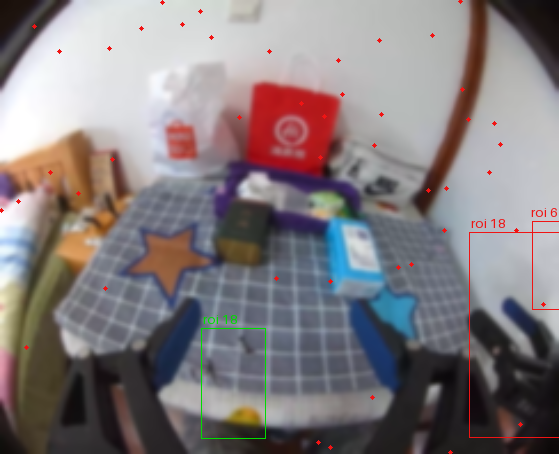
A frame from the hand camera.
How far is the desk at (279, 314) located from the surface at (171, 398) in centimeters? 21.4 centimetres
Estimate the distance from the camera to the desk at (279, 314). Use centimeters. 32.9 centimetres
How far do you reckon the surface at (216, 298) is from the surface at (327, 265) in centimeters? 21.9 centimetres
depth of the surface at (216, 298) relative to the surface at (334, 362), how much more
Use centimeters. 4.7 centimetres
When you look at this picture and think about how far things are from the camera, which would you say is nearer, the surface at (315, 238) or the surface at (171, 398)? the surface at (171, 398)
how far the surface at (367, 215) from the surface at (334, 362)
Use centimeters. 41.4 centimetres
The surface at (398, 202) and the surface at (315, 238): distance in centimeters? 38.0 centimetres
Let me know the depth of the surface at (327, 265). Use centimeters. 41.6 centimetres
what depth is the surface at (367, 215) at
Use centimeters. 56.2 centimetres
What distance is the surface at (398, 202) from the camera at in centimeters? 62.8 centimetres
